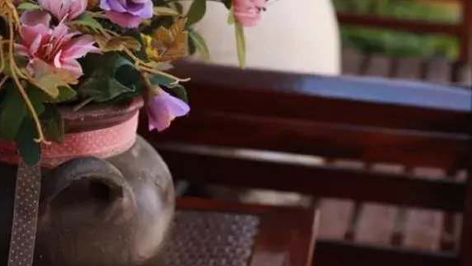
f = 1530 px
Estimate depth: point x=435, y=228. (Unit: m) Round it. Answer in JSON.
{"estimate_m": 2.09}
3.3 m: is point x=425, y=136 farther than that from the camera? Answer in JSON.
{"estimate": false}
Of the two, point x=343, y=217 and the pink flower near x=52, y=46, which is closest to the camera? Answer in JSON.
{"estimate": "pink flower near x=52, y=46"}
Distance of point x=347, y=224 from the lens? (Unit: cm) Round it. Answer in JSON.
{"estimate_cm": 207}
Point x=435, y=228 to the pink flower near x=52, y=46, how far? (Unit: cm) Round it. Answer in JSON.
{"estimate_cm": 103}
